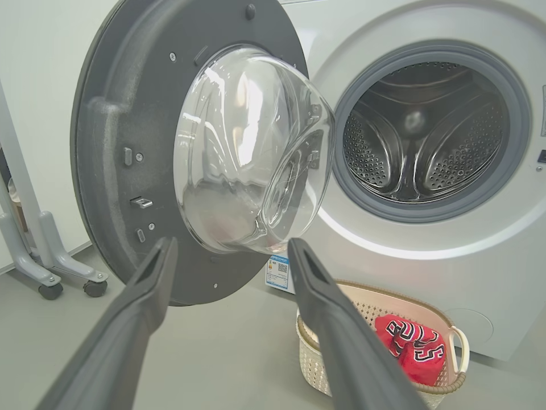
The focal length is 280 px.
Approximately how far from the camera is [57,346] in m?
0.48

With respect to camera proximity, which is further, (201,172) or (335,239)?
(335,239)

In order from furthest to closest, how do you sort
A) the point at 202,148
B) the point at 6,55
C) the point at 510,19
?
the point at 6,55 > the point at 510,19 > the point at 202,148

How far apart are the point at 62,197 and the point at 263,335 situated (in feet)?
2.40

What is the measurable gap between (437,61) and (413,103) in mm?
71

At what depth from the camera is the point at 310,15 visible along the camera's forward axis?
1.640 ft

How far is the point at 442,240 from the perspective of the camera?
56.5 centimetres

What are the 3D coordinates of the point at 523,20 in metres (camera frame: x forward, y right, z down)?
(0.408, 0.343, -0.252)

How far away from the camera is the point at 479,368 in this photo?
0.58m

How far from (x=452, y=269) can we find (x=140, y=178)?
0.60m

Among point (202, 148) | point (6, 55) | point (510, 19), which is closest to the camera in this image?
point (202, 148)

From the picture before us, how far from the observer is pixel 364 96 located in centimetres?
54.1

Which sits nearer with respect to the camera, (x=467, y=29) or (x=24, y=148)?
(x=467, y=29)

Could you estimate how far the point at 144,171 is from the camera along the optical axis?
218 mm

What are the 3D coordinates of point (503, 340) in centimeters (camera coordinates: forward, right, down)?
(58.5, 46.4, 27.5)

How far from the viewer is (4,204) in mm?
713

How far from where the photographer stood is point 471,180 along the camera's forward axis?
522mm

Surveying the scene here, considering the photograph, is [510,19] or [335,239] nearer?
[510,19]

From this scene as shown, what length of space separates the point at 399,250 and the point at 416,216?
7.8 cm

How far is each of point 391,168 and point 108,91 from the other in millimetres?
519

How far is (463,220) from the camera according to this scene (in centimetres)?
54.5

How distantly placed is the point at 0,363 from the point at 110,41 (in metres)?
0.61

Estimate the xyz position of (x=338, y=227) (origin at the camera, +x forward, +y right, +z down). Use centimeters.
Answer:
(62.4, 14.1, 5.0)
